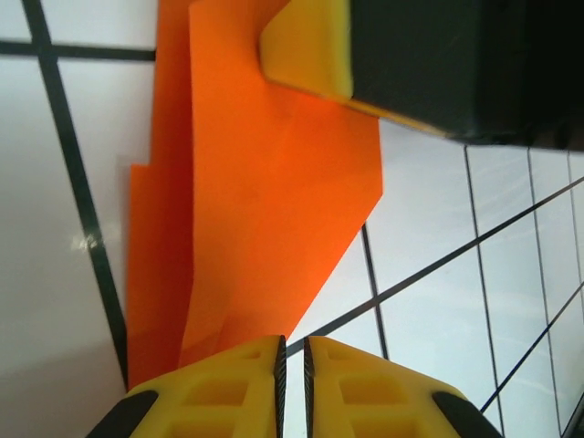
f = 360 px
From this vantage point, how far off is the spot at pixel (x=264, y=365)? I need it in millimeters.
74 millimeters

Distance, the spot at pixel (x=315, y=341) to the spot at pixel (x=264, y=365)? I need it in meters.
0.016 meters

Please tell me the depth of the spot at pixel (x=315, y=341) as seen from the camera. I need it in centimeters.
8.5 centimeters

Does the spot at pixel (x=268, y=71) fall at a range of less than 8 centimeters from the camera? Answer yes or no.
no

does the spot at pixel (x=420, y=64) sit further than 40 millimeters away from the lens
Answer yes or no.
yes

